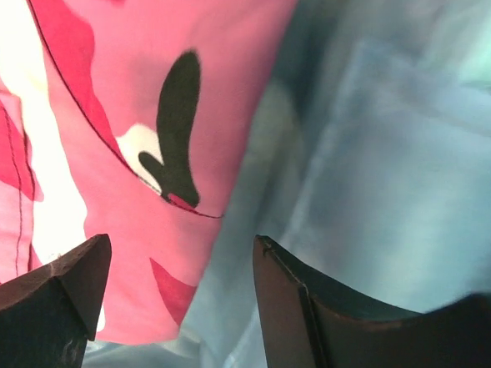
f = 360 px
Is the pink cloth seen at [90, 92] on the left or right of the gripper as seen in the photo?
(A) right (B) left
(B) left
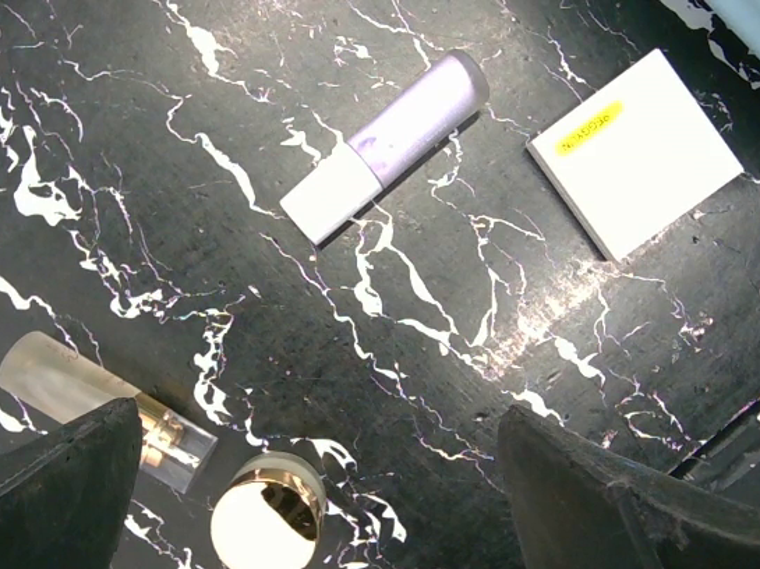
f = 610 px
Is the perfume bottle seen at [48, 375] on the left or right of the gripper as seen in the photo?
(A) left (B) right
(A) left
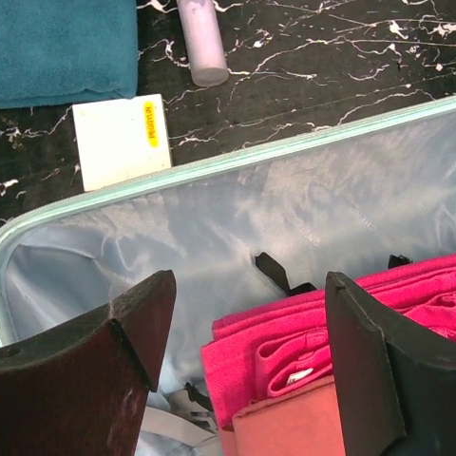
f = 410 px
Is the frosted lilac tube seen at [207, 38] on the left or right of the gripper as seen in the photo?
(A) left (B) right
(A) left
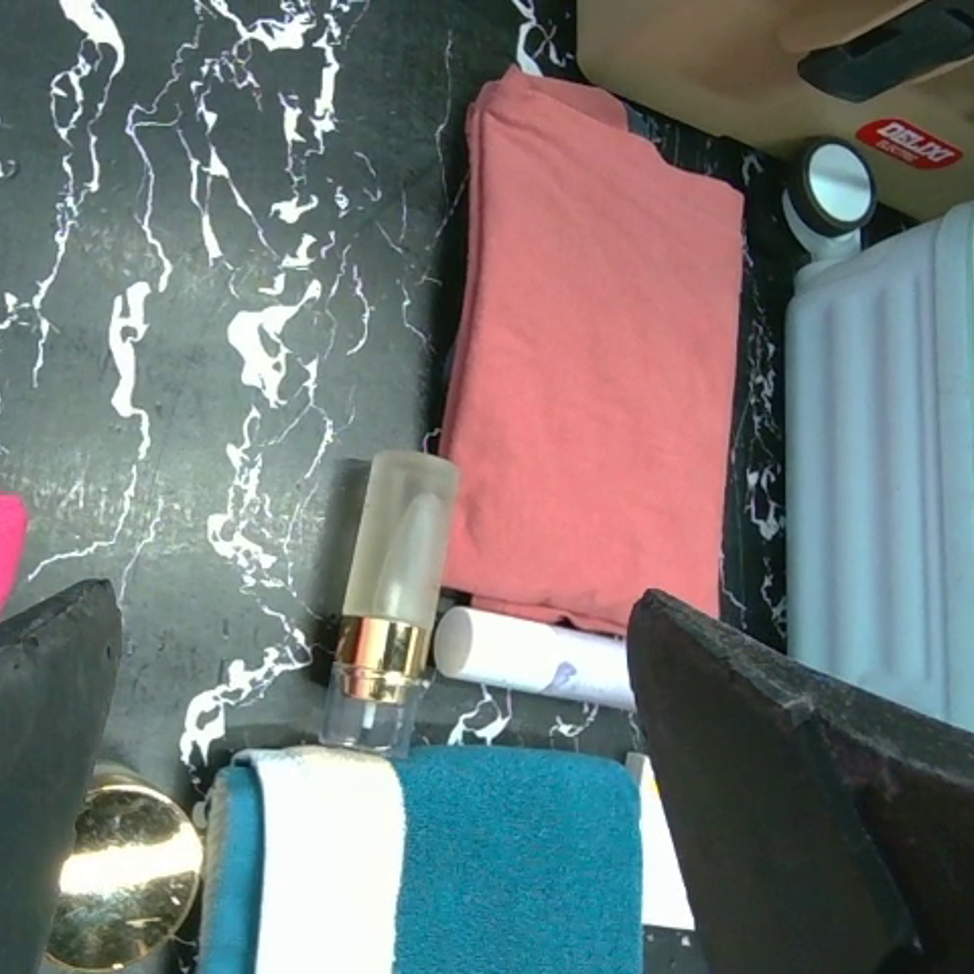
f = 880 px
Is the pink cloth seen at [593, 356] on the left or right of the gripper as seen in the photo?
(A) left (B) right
(B) right
